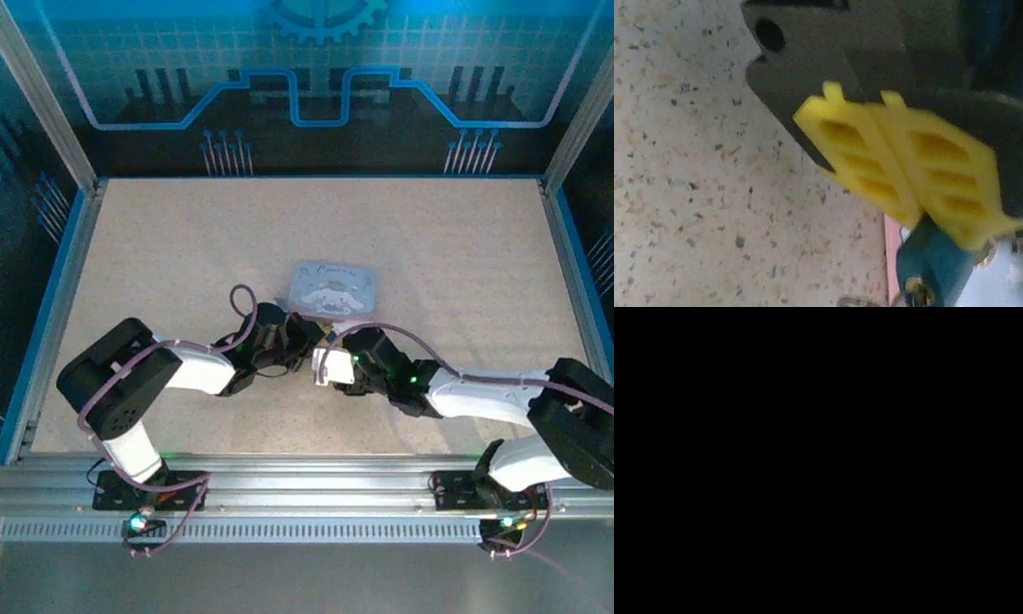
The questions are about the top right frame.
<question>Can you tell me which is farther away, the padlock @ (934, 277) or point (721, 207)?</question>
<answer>point (721, 207)</answer>
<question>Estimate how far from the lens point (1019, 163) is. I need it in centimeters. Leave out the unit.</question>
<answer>6.9</answer>
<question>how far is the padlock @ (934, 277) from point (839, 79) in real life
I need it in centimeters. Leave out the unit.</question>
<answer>5.7</answer>
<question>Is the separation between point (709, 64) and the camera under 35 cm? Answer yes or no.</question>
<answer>Yes</answer>
